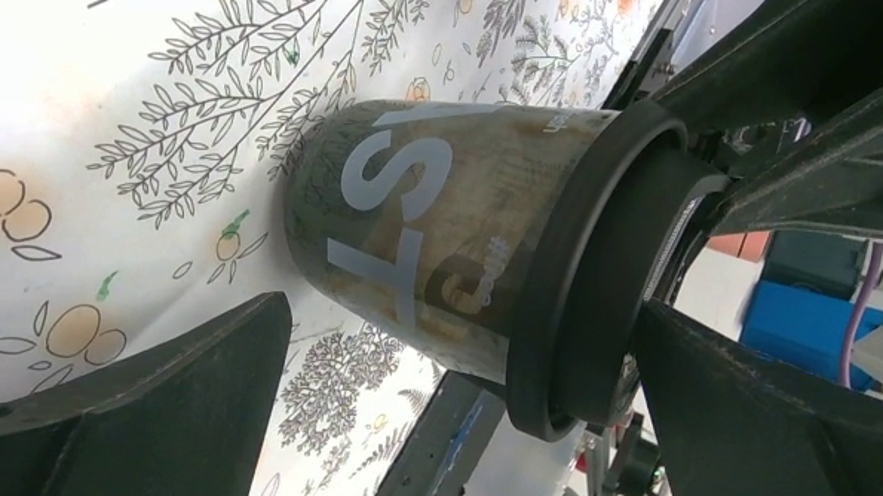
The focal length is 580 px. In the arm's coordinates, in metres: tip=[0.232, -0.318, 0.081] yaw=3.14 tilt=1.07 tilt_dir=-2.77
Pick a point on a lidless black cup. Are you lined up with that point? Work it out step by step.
Lidless black cup: pixel (420, 202)
Where the gripper would land if it went straight down: (320, 254)
Error right in the image ≈ 0.003 m
Error up in the image ≈ 0.026 m
Image right, in the arm's axes = (cos(yaw), sin(yaw)) = (cos(3.14), sin(3.14)) = (-1.000, 0.002)
Image up, in the arm's axes = (-sin(yaw), cos(yaw)) = (-0.002, -1.000)
Move = error right * image right + error up * image up = 0.003 * (-1.000, 0.002) + 0.026 * (-0.002, -1.000) = (-0.003, -0.026) m
Target = tip + move = (0.232, -0.318) + (-0.003, -0.026) = (0.229, -0.344) m
Length of the move = sqrt((-0.003)^2 + (-0.026)^2) = 0.026 m
Lined up (within 0.02 m)? 0.026 >= 0.02, so no
